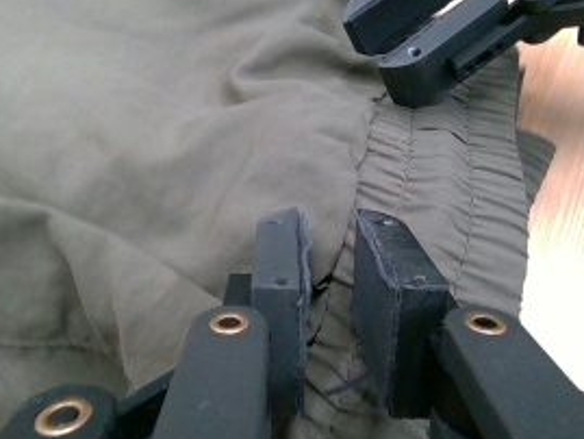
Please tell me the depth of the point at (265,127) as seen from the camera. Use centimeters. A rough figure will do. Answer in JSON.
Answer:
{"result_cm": 13}
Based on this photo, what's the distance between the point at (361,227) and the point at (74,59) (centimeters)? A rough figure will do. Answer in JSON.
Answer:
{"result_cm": 14}
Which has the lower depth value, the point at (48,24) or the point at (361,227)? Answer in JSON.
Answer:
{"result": "point at (361,227)"}
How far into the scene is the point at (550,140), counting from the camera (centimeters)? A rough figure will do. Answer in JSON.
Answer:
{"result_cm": 24}
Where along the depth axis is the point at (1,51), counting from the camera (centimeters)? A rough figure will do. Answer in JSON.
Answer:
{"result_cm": 18}
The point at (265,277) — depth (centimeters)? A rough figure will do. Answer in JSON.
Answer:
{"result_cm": 8}
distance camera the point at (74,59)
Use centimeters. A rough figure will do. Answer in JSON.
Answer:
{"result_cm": 18}
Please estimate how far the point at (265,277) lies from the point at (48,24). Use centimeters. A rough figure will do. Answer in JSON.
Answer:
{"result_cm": 17}
